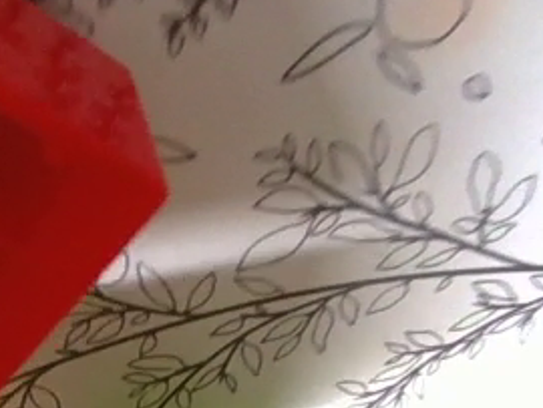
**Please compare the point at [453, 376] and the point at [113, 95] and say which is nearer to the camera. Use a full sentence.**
In the depth comparison of the point at [453, 376] and the point at [113, 95], the closer one is the point at [113, 95].

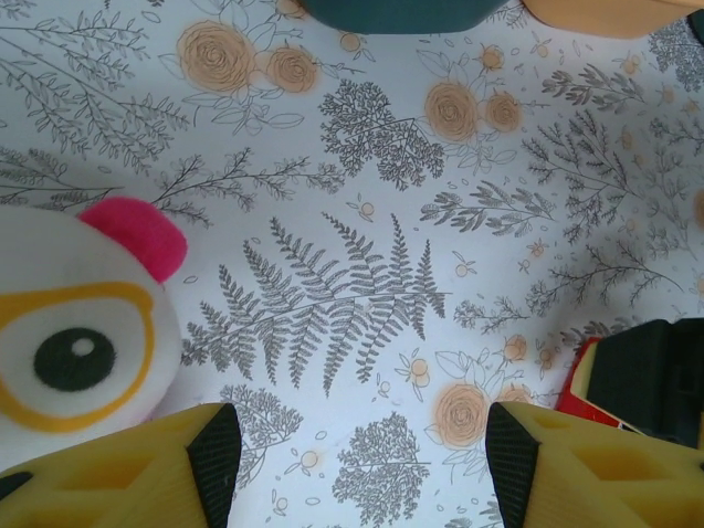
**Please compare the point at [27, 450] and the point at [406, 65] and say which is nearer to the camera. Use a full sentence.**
In the depth comparison of the point at [27, 450] and the point at [406, 65], the closer one is the point at [27, 450].

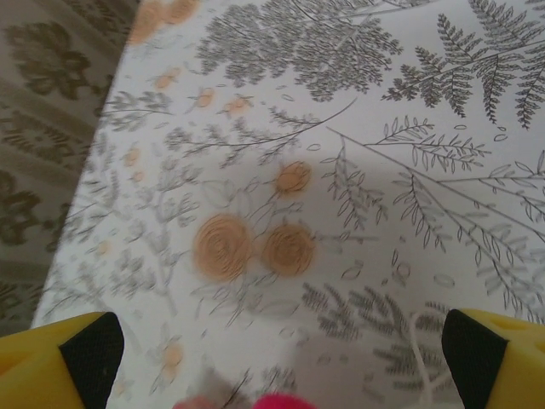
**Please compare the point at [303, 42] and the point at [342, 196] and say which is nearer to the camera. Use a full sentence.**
In the depth comparison of the point at [303, 42] and the point at [342, 196], the closer one is the point at [342, 196].

